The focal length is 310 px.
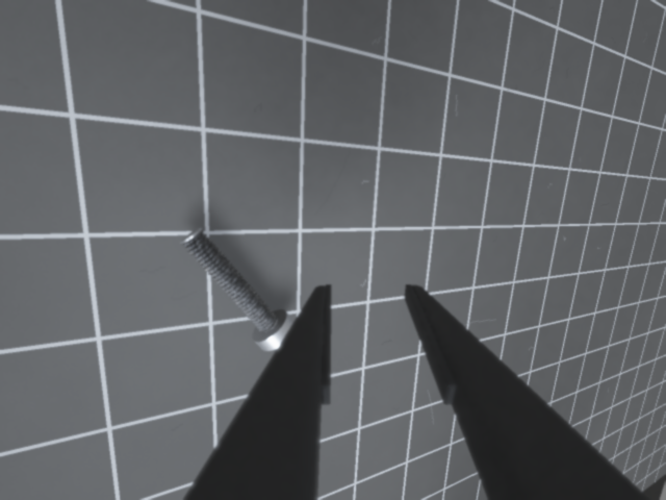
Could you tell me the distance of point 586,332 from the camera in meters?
0.230

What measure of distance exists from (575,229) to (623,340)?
14.1 cm

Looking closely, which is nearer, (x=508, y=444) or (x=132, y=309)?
(x=508, y=444)

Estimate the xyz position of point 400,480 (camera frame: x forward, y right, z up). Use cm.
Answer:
(17.5, 3.8, -13.0)

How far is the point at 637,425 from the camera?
12.37 inches

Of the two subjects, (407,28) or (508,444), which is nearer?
(508,444)

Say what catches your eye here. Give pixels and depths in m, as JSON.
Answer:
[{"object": "bolt", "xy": [239, 291], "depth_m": 0.103}]

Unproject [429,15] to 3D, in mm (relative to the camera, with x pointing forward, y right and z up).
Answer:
(123, 38, 94)

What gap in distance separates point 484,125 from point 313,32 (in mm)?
90

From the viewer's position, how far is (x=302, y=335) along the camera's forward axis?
0.067m

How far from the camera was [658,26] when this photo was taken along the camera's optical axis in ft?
0.623

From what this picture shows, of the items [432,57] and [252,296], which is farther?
[432,57]

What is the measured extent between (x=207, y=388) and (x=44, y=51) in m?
0.113

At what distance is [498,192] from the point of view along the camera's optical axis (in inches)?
6.33

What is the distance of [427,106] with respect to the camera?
0.432 feet

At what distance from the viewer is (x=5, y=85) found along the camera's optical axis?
78 mm

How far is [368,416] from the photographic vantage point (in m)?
0.154

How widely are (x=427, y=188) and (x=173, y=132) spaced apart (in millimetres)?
103
